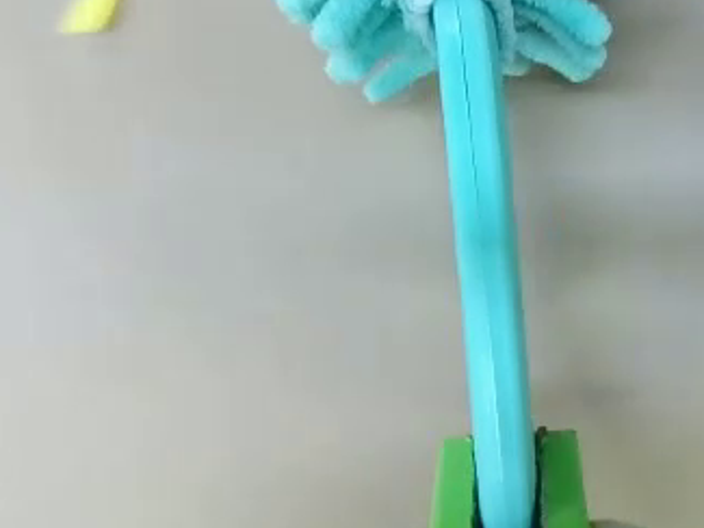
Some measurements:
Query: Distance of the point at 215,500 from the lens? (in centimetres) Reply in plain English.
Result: In camera coordinates, the point at 215,500 has a depth of 25.3cm.
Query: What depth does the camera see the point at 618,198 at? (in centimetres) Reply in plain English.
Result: From the viewpoint of this photo, the point at 618,198 is 19.8cm away.
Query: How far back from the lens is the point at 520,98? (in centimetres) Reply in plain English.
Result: Looking through the camera, the point at 520,98 is about 20.8cm away.
